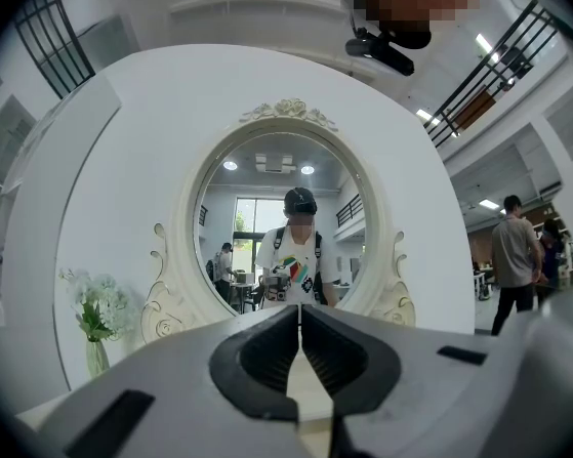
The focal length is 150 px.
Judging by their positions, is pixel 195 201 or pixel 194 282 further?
pixel 195 201

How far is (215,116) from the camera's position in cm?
42.5

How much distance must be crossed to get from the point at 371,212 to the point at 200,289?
45.1cm

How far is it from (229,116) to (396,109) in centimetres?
97.5

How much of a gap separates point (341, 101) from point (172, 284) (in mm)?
884

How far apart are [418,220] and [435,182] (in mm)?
317

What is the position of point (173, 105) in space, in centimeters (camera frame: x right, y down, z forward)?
(-45.4, -48.6, 43.8)

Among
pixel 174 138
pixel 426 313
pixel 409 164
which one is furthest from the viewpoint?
pixel 409 164

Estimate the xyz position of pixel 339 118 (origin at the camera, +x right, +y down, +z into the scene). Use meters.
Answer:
(0.198, -0.425, 0.493)

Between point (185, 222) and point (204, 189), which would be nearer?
point (185, 222)

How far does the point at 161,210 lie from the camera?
32.0cm

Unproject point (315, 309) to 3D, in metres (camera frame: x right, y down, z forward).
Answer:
(0.019, 0.056, 0.099)

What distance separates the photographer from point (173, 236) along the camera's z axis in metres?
0.30

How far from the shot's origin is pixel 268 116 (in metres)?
0.42

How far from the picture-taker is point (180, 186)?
0.34 metres

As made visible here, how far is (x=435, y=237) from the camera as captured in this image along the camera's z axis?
405 mm

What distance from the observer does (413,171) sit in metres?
0.48

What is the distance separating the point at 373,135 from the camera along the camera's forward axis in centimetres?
49.7

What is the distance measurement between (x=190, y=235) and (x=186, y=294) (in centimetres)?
12.9

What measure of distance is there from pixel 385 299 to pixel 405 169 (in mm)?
483

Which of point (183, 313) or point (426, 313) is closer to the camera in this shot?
point (183, 313)

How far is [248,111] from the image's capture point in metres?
0.44

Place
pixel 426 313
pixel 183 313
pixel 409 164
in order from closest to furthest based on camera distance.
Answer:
pixel 183 313, pixel 426 313, pixel 409 164
